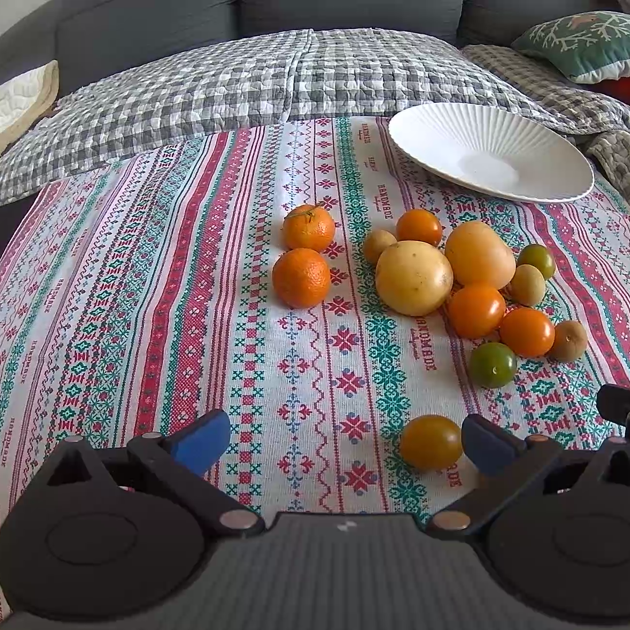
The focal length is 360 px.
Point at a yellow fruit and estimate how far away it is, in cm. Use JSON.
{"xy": [414, 276], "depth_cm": 21.1}
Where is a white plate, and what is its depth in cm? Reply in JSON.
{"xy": [495, 151], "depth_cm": 34.5}
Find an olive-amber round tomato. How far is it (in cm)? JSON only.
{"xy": [430, 440], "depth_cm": 16.4}
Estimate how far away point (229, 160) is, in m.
0.354
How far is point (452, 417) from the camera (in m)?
0.193
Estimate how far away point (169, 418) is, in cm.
19.1
